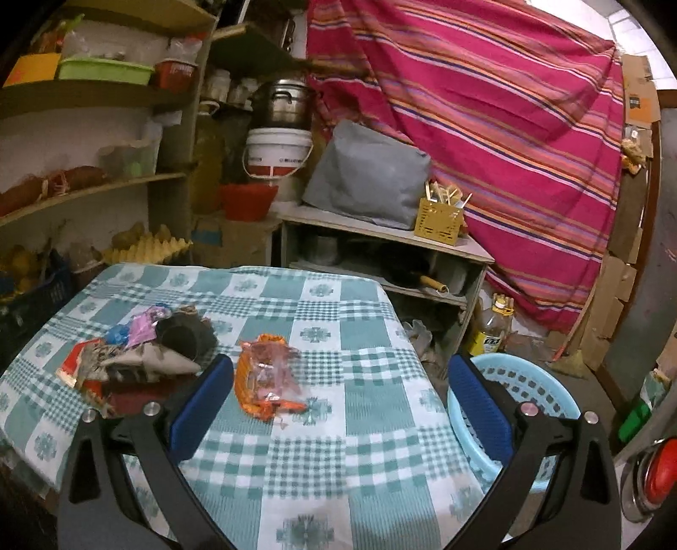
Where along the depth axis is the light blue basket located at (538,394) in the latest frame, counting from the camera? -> around 31.7 centimeters
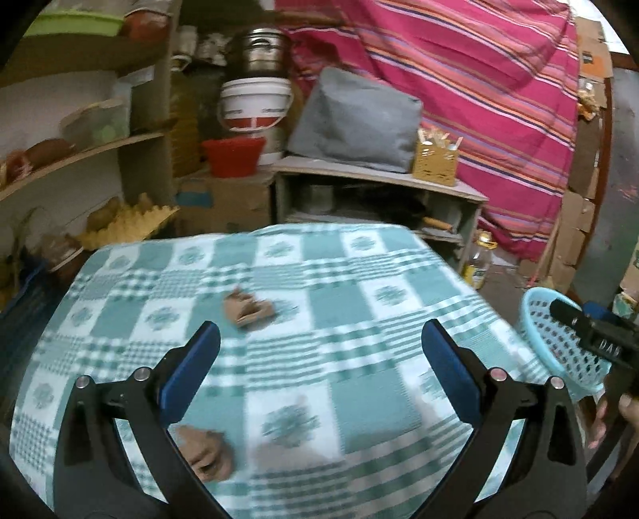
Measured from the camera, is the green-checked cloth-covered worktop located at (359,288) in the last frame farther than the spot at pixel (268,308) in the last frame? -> yes
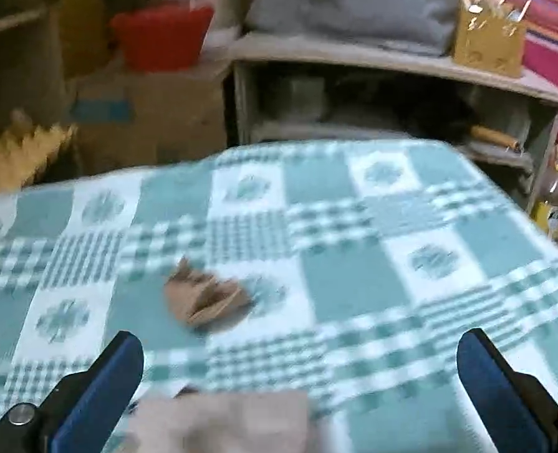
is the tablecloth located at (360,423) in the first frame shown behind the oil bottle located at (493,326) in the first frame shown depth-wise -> no
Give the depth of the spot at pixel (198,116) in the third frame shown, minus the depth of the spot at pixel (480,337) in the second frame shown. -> 40.8 centimeters
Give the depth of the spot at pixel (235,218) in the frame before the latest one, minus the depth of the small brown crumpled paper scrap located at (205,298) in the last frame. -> 48.3 centimeters
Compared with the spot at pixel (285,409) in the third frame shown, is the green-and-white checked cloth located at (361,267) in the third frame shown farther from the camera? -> yes
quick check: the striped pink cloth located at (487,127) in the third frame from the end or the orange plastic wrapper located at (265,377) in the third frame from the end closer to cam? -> the orange plastic wrapper
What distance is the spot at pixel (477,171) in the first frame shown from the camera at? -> around 96.6 centimeters
